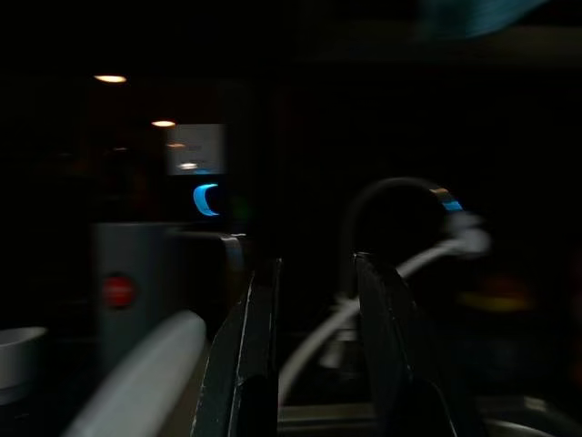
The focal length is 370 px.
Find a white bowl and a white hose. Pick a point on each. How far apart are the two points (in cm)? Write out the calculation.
White bowl: at (21, 341), depth ≈ 52.1 cm
White hose: at (324, 331), depth ≈ 43.7 cm
Offset across the image ≈ 42.4 cm
Depth offset = 52.1 - 43.7 = 8.4 cm
Straight-line distance = √(offset across the image² + depth offset²) = √(42.4² + 8.4²) = 43.2 cm
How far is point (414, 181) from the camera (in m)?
0.494
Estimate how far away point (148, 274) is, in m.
0.439
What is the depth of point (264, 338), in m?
0.072
